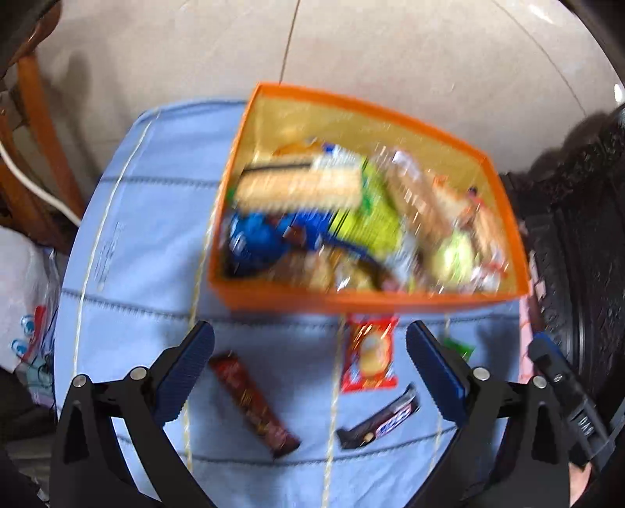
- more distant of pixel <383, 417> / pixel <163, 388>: Pixel <383, 417>.
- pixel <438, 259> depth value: 21 centimeters.
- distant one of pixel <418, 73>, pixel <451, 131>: Pixel <451, 131>.
